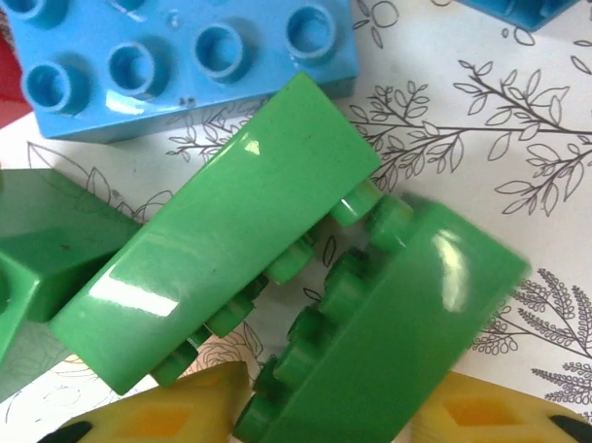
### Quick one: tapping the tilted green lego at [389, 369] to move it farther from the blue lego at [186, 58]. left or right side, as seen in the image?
left

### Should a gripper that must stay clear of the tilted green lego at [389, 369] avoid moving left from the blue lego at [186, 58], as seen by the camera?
no

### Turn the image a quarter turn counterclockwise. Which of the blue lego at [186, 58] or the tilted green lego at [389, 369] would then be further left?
the blue lego

